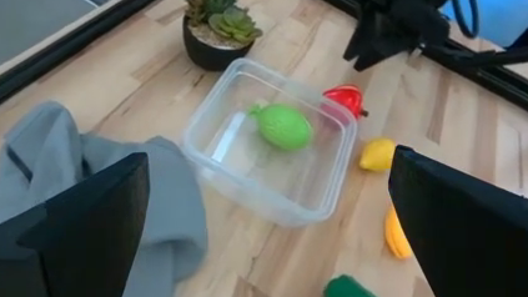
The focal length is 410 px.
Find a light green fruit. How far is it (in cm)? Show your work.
Position in the image: (285, 129)
Edge pixels: (272, 143), (290, 106)
Apparent size = sqrt((290 - 272)^2 + (143 - 106)^2) = 41 px
True size ≈ 5.2 cm
Distance = focal length * true size / apparent size = 410 * 5.2 / 41 = 52.0 cm
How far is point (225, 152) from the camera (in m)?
0.489
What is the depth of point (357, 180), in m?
0.519
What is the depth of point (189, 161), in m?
0.416
